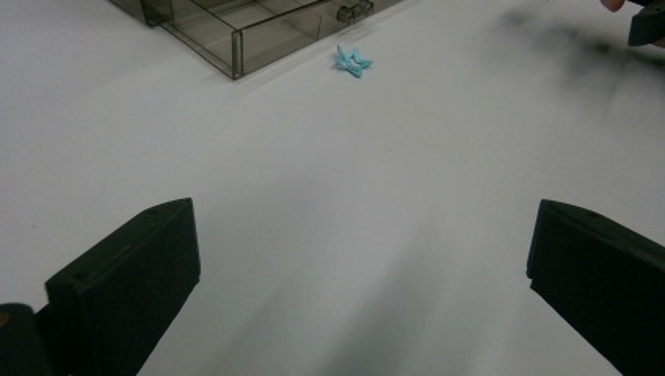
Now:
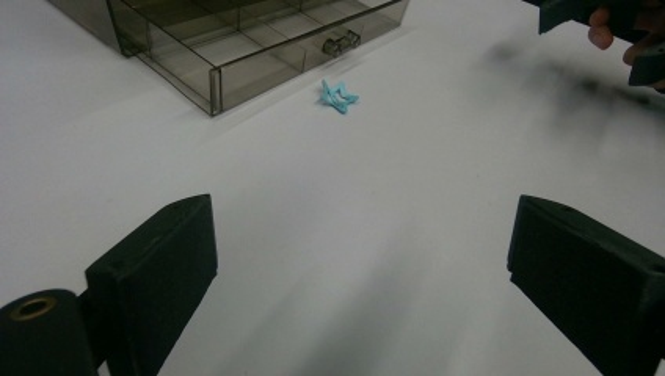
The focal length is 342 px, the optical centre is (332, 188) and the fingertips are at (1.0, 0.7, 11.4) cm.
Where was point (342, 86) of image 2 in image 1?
[356, 52]
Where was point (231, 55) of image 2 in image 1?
[251, 21]
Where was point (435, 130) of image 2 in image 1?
[447, 93]
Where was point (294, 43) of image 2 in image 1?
[309, 9]
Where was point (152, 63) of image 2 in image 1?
[176, 32]
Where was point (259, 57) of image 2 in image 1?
[277, 22]
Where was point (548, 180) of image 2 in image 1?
[564, 146]
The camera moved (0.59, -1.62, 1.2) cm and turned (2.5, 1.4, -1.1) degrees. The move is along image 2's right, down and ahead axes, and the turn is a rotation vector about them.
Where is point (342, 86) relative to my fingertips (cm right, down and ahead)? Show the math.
Same point in image 1: (356, 52)
Lens distortion: small, but the shift is too small to rely on once the turn is undone
Estimated depth ≈ 23.8 cm
Right of the camera = (x - centre x) * depth / focal length = (342 - 332) * 23.8 / 342 = 0.7 cm
Down from the camera = (y - centre y) * depth / focal length = (86 - 188) * 23.8 / 342 = -7.1 cm
Offset = (right, down, depth) - fingertips = (0.7, -7.1, 23.8) - (1.0, 0.7, 11.4) = (-0.3, -7.8, 12.4) cm
Between the fingers? no
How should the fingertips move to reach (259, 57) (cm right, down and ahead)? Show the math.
Same point in image 1: (277, 22)
Lens distortion: small
Without the rotation = (277, 22) rotated by (-2.5, -1.4, 1.1) degrees = (273, 38)
Shift in y = 38 - 57 = -19 px
Pixels from centre = 38 - 188 = -150 px
Depth = (focal length * move down - pixels from centre * move ahead) / shift = (342 * (-1.62) - (-150) * 1.2) / (-19) = (-554.04 - (-180)) / (-19) = -374.04 / (-19) = 19.7 cm
Right of the camera = (x - centre x) * depth / focal length = (259 - 332) * 19.7 / 342 = -4.2 cm
Down from the camera = (y - centre y) * depth / focal length = (57 - 188) * 19.7 / 342 = -7.5 cm
Offset = (right, down, depth) - fingertips = (-4.2, -7.5, 19.7) - (1.0, 0.7, 11.4) = (-5.2, -8.2, 8.3) cm
Between the fingers? no
